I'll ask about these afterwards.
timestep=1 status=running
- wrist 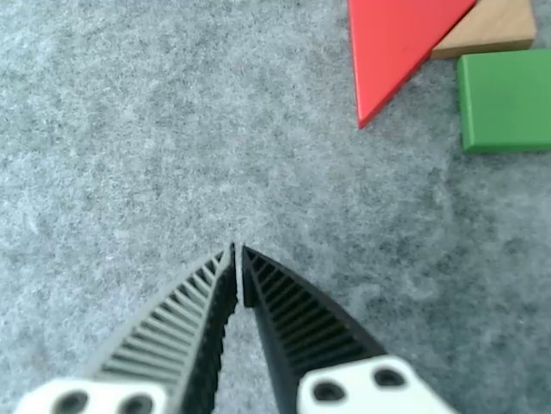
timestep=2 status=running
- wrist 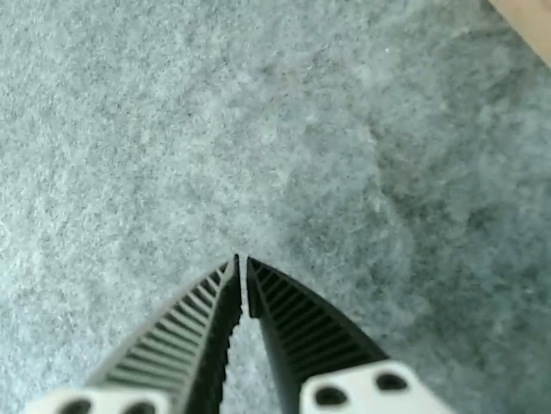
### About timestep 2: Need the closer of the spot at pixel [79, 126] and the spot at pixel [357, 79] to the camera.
spot at pixel [357, 79]

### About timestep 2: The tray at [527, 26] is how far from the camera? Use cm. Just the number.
12.4

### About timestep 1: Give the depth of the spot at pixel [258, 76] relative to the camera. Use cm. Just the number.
15.6

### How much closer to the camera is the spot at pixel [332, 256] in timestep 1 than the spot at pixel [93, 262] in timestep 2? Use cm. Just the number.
4.0

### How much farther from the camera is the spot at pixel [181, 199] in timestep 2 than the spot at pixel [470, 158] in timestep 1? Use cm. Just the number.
2.5

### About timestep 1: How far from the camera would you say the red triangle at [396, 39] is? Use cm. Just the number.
14.3

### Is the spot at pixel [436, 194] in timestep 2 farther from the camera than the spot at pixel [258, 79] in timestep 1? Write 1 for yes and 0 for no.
0

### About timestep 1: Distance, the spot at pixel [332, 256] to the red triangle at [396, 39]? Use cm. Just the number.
8.2

